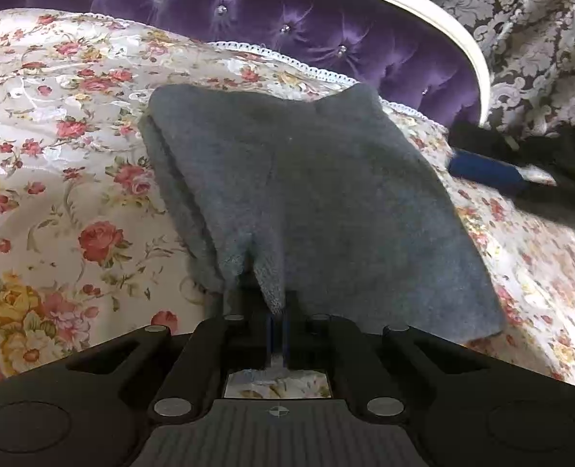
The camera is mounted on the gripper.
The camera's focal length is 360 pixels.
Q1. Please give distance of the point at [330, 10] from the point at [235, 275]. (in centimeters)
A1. ~45.8 cm

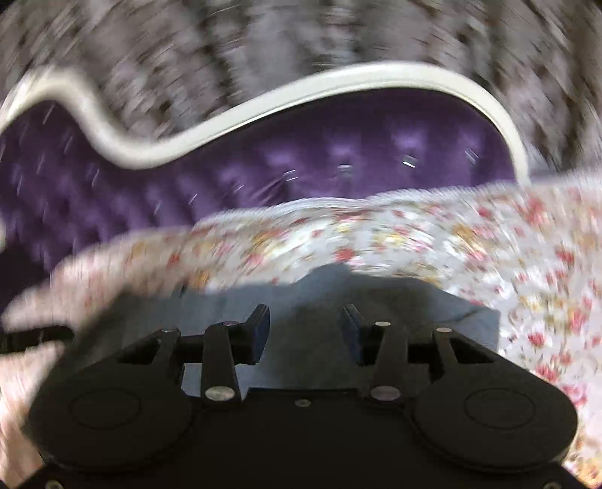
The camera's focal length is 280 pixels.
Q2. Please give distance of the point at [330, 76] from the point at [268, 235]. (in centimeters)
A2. ~24.8 cm

